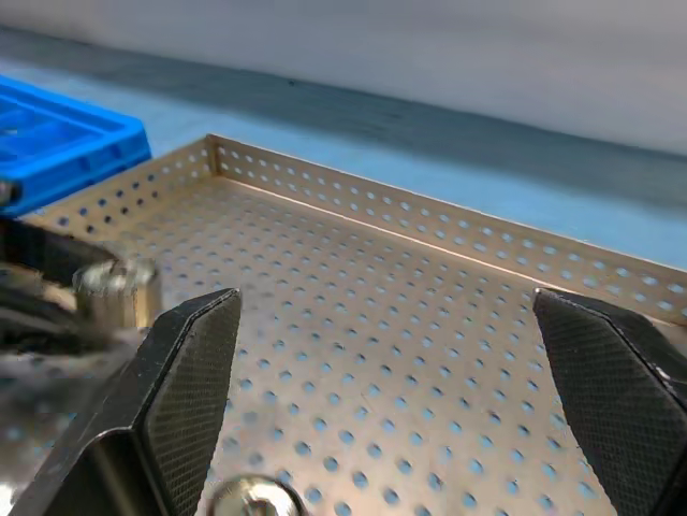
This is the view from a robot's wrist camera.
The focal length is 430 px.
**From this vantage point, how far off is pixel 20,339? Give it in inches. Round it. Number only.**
7

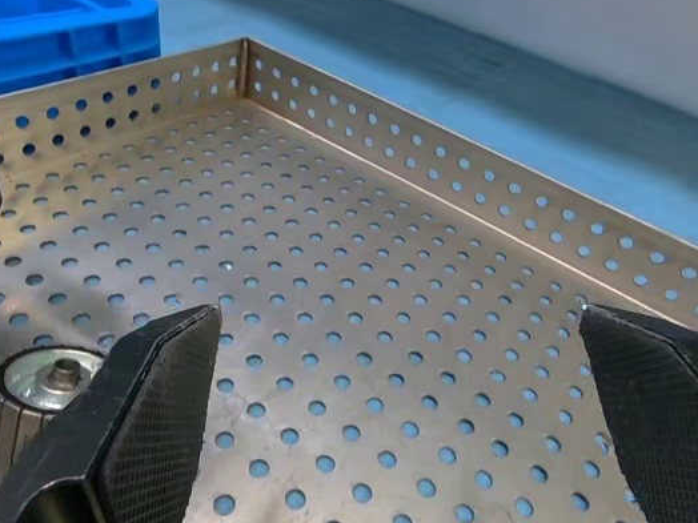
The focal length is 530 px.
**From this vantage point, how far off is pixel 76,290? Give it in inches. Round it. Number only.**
8

